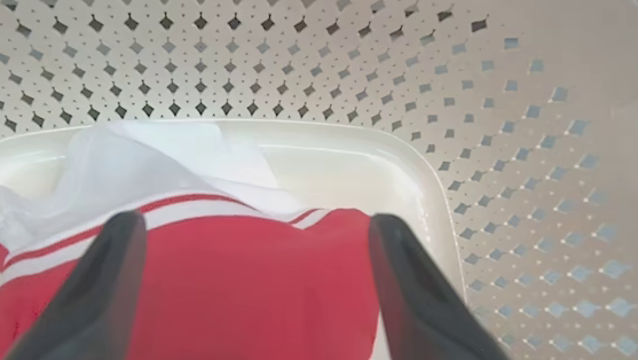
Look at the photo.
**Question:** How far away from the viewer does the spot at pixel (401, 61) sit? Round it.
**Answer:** 21 cm.

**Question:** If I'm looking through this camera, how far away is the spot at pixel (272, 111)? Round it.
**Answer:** 24 cm.

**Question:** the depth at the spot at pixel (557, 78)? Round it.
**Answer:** 17 cm.

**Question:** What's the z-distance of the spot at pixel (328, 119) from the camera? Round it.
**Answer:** 25 cm.

